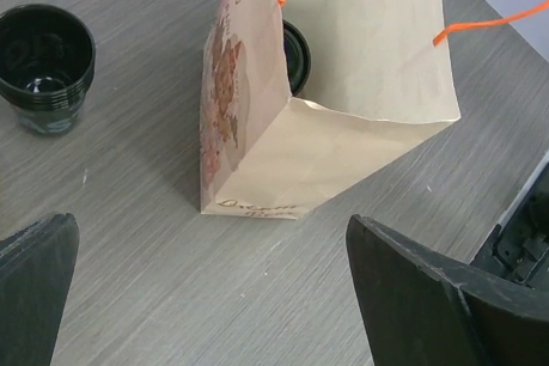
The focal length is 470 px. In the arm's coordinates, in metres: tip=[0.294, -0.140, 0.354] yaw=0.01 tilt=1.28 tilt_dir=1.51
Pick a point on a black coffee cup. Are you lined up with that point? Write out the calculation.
Black coffee cup: pixel (37, 46)
Where the gripper would land if it went straight down: (132, 314)
Error right in the picture ≈ -0.111 m
Error up in the picture ≈ 0.231 m
Picture right, in the arm's axes = (cos(yaw), sin(yaw)) = (cos(0.01), sin(0.01)) = (1.000, 0.010)
Picture up, in the arm's axes = (-sin(yaw), cos(yaw)) = (-0.010, 1.000)
Move = error right × picture right + error up × picture up = -0.111 × (1.000, 0.010) + 0.231 × (-0.010, 1.000) = (-0.113, 0.230) m
New position = tip + move = (0.294, -0.140) + (-0.113, 0.230) = (0.181, 0.090) m
Length of the move = √((-0.113)² + 0.230²) = 0.256 m
Lined up (within 0.02 m)? 0.256 ≥ 0.02, so no
